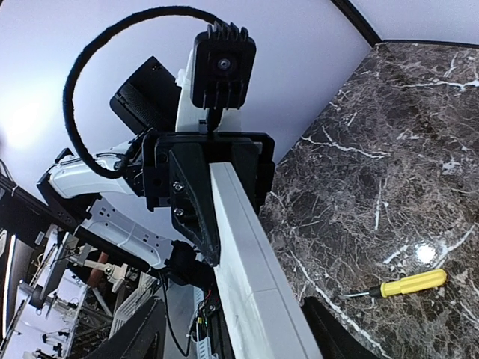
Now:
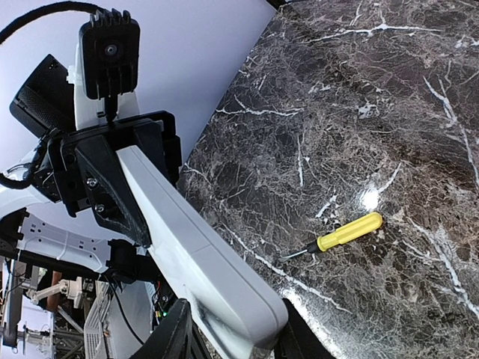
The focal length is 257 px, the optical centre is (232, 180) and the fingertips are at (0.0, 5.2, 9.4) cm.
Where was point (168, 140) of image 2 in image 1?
[263, 165]
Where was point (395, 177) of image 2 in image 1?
[466, 238]
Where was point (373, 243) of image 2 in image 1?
[432, 299]
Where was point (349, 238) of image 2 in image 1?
[411, 289]
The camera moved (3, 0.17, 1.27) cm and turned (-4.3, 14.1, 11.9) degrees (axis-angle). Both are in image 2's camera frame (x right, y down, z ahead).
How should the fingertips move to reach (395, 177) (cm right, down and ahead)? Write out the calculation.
In image 1: (466, 238)
Lens distortion: too large to triangulate
Depth by eye ≈ 25.3 cm
Right of the camera ≈ 18.6 cm
Down from the camera ≈ -0.3 cm
From the fingertips = (right, down, depth) − fingertips = (18.6, -0.3, 25.3) − (0.0, 5.2, 9.4) = (18.6, -5.5, 15.9) cm
Is that point where the fingertips would close? no
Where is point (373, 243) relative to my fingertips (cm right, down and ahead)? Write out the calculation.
In image 1: (432, 299)
Lens distortion: too large to triangulate
Depth by eye ≈ 25.1 cm
Right of the camera ≈ 15.7 cm
Down from the camera ≈ 7.0 cm
From the fingertips = (right, down, depth) − fingertips = (15.7, 7.0, 25.1) − (0.0, 5.2, 9.4) = (15.7, 1.8, 15.7) cm
Is that point where the fingertips would close? no
